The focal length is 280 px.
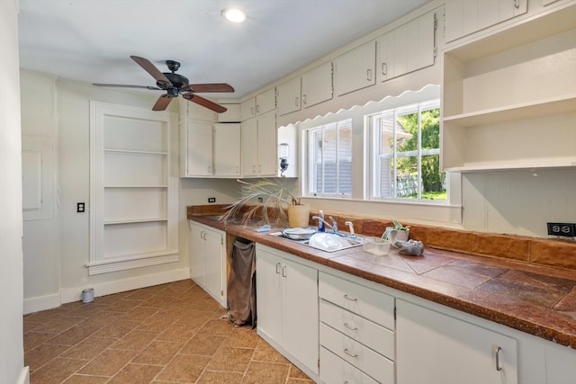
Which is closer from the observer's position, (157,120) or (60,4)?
(60,4)

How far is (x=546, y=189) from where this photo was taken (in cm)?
150

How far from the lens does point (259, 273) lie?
7.77ft

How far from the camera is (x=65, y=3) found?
1.78 m

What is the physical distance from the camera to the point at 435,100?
208cm

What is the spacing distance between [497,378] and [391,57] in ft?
6.28

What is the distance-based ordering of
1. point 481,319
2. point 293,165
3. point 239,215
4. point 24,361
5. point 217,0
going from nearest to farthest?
point 481,319 < point 217,0 < point 24,361 < point 293,165 < point 239,215

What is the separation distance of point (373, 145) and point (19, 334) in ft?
9.42

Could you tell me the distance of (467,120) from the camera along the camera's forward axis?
5.27ft

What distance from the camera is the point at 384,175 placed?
8.11ft

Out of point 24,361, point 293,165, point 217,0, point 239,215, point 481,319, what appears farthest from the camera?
point 239,215

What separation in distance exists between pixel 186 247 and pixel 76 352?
5.84ft

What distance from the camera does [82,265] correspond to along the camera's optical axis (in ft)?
10.7

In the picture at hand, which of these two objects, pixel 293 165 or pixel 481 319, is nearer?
pixel 481 319

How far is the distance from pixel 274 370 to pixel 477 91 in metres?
2.30

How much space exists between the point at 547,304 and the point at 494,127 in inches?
41.8

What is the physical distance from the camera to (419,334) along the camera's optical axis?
4.09ft

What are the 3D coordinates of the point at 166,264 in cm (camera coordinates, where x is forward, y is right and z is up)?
(378, -165, -100)

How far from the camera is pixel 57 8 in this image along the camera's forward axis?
72.2 inches

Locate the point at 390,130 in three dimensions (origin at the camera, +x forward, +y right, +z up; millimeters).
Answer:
(2436, 899, 539)

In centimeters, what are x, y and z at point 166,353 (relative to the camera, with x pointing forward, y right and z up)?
(221, -97, -129)

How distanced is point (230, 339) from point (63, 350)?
1349 mm

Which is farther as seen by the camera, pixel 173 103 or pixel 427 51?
pixel 173 103
